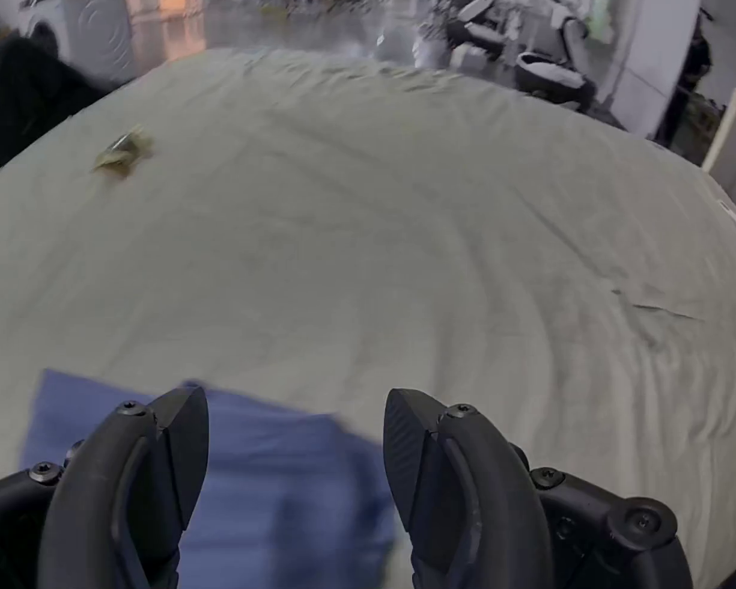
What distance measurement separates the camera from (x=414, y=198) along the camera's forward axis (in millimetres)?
417

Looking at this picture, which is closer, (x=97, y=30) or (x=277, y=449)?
(x=277, y=449)

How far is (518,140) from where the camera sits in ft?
1.992

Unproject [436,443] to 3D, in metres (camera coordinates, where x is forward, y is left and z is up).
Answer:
(0.086, -0.019, -0.039)

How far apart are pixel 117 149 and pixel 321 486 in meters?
0.475

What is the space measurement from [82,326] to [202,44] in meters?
3.596

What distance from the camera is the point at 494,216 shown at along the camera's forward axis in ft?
1.401

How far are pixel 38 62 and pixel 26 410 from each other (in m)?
0.704

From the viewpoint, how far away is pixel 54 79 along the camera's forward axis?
39.4 cm

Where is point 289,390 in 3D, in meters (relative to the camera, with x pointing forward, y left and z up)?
(0.248, 0.056, -0.073)

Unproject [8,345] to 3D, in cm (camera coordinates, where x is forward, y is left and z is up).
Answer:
(19.1, 31.9, -6.5)

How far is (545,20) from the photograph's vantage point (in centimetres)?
224.8

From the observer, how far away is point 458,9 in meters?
2.965

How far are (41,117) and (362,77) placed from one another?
2.399ft

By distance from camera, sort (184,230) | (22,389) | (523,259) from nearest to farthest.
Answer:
(22,389) < (184,230) < (523,259)

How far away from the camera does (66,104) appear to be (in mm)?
446

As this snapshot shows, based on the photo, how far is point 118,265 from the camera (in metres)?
0.274

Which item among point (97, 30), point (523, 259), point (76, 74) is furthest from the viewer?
point (97, 30)

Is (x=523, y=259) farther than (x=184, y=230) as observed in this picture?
Yes

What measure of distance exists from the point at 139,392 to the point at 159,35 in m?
4.511

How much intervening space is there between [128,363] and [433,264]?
0.300 m

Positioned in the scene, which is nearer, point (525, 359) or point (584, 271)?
point (525, 359)

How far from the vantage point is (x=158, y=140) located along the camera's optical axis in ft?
1.342
